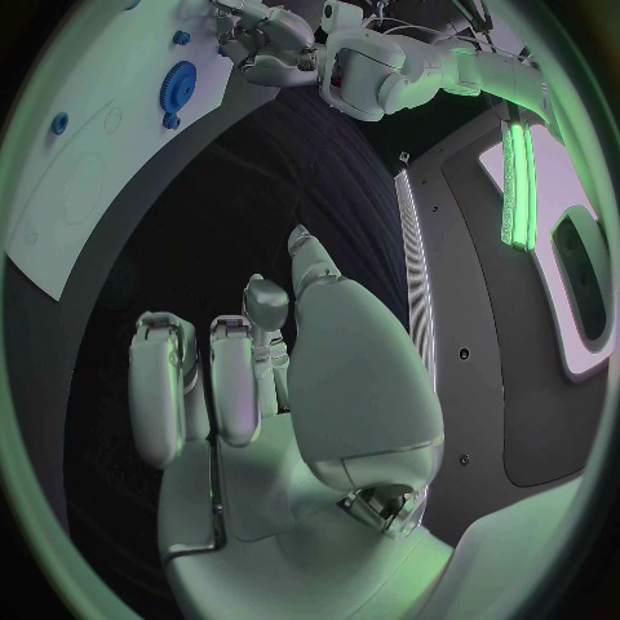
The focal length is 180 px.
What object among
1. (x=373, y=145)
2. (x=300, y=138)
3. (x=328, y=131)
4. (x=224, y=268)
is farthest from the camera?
(x=373, y=145)

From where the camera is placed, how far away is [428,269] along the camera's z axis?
1.482 meters

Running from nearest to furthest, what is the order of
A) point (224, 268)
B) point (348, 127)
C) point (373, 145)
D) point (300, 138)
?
1. point (224, 268)
2. point (300, 138)
3. point (348, 127)
4. point (373, 145)

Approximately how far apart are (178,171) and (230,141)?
59.3cm

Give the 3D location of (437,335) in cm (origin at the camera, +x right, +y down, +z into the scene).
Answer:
(110.0, 16.7, 120.1)

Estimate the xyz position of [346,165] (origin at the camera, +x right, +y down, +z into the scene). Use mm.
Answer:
(376, -1038, 1341)

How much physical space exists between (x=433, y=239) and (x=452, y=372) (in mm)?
1149

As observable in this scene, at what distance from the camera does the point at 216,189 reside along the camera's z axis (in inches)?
23.40

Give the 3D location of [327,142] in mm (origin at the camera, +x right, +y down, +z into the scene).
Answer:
(194, -1162, 1242)

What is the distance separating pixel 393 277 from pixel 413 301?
314 millimetres

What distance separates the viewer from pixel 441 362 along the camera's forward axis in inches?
43.27

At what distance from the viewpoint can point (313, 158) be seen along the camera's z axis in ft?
3.430

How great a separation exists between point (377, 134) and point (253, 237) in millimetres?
2890

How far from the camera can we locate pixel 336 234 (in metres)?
1.010

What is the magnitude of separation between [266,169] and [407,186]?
2427mm

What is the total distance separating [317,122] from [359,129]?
4.603 ft

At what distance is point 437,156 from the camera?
5.742 feet

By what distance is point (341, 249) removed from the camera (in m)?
1.011

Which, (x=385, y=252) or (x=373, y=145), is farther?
(x=373, y=145)

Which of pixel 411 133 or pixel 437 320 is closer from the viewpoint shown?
pixel 437 320

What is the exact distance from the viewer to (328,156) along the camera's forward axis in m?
1.185

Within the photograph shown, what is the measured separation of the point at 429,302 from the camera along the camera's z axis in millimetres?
1350
